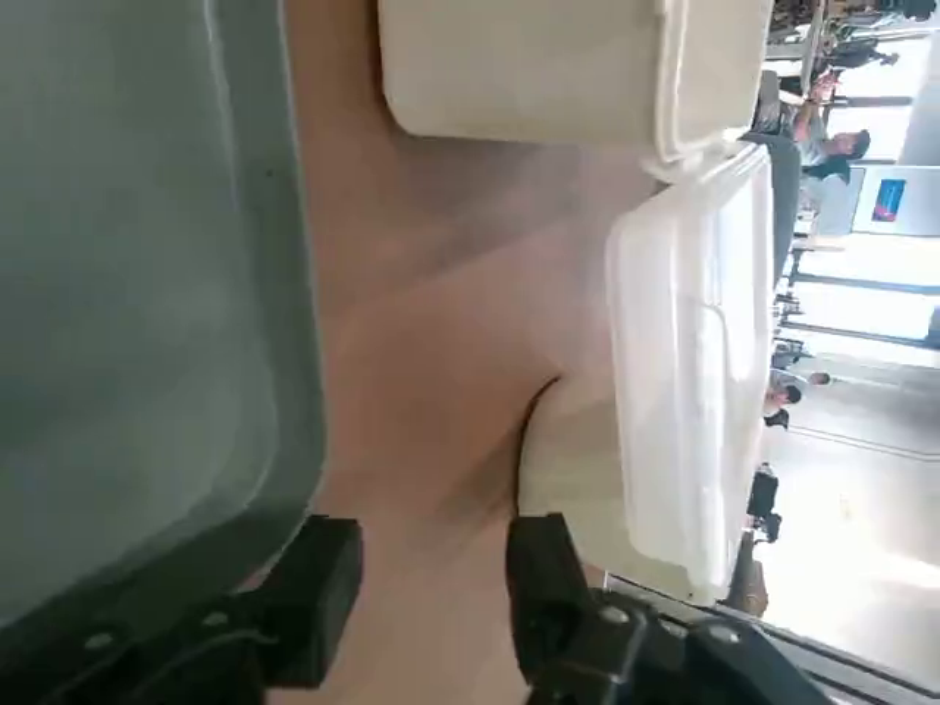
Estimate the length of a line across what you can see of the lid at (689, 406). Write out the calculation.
Real size ~ 14.8 cm
Endpoints: (689, 179), (689, 582)
Apparent size = 582 - 179 = 403 px
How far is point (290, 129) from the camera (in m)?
0.156
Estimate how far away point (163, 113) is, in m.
0.138
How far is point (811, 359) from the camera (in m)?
6.617
